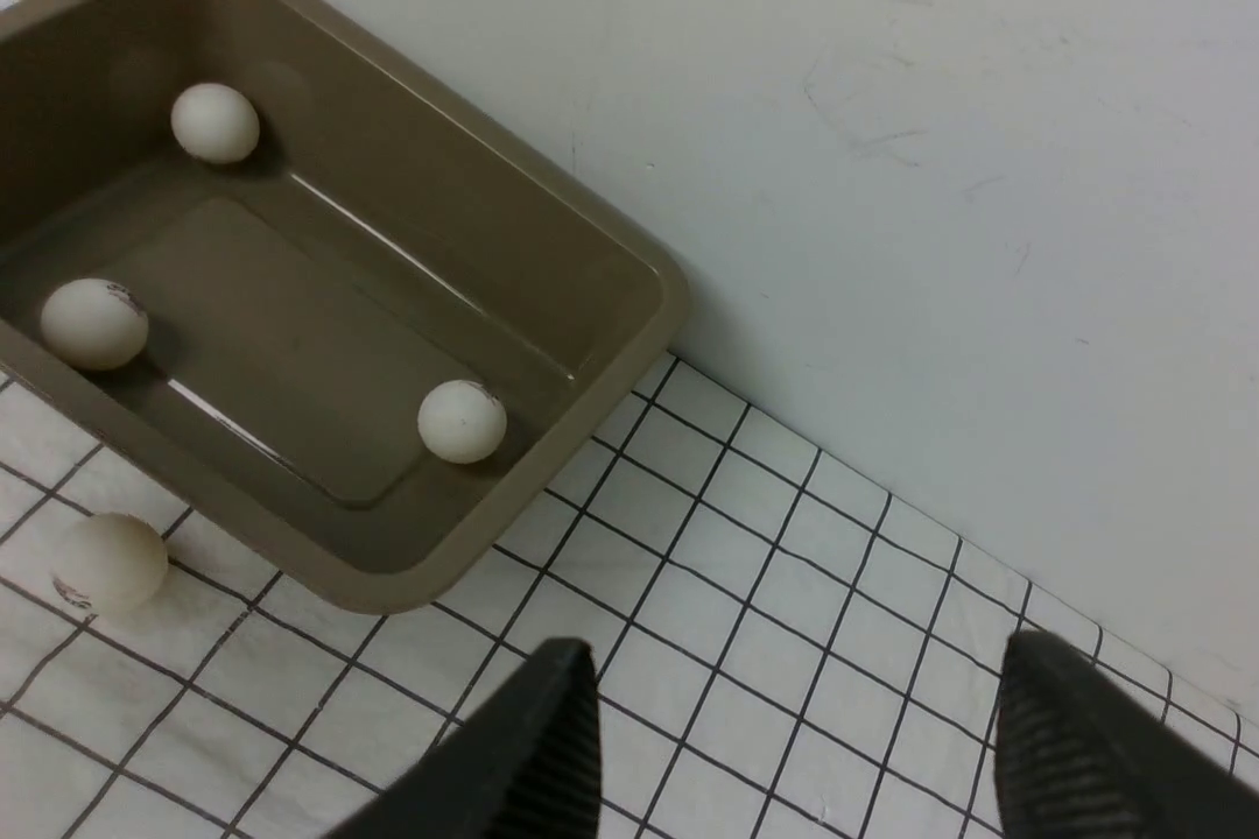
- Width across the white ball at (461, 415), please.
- For the white ball at (461, 415), the width is 3.9cm.
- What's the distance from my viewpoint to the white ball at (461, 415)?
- The picture puts the white ball at (461, 415) at a depth of 48.6cm.
